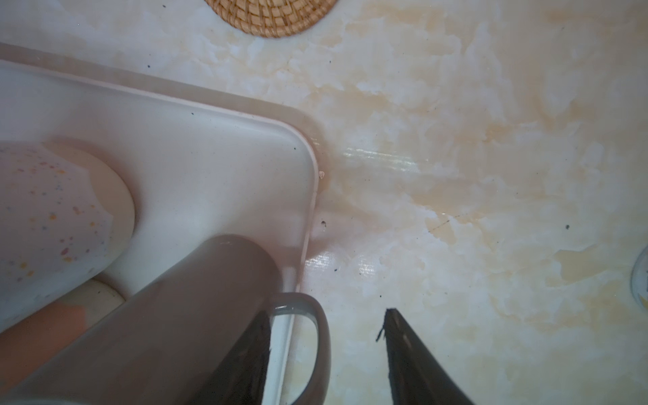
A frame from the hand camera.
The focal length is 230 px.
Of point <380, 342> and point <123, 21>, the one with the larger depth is point <380, 342>.
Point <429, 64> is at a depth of 15.0 cm.
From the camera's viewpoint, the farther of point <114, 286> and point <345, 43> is point <114, 286>.
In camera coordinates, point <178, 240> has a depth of 17.5 cm.
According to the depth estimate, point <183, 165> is 16.3 cm from the camera.
